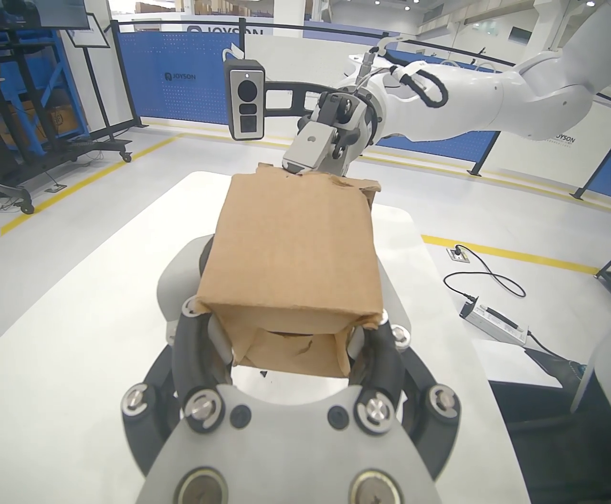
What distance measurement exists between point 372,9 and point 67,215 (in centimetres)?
615.5

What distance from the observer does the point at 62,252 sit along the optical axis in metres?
1.15

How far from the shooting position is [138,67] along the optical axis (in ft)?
8.25

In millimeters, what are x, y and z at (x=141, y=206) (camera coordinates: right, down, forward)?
(-1042, -345, 1545)

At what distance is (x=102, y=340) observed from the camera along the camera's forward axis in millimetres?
255

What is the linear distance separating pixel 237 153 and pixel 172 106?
3.949 feet

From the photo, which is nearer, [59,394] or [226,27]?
[59,394]

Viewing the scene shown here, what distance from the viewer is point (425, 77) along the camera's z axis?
21.8 centimetres

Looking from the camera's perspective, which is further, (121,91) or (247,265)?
(121,91)

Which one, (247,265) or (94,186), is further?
(94,186)

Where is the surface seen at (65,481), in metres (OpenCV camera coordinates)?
(-0.187, 0.186, 0.157)

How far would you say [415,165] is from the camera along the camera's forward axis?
8.969 feet

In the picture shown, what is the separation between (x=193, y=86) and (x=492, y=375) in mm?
3501

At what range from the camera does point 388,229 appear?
0.52 metres

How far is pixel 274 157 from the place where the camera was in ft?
8.17

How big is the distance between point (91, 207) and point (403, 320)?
2.01 meters

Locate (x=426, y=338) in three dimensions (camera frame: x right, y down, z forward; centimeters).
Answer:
(19.0, 11.5, 31.4)

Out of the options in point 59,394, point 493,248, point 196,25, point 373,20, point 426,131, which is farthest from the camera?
point 373,20

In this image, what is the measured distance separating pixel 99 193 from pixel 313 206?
7.017 ft

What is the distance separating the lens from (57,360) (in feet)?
0.75

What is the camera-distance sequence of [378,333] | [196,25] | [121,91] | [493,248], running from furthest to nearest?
[121,91] → [196,25] → [493,248] → [378,333]

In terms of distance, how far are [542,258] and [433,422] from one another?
227.6 cm

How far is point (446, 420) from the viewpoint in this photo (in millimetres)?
64
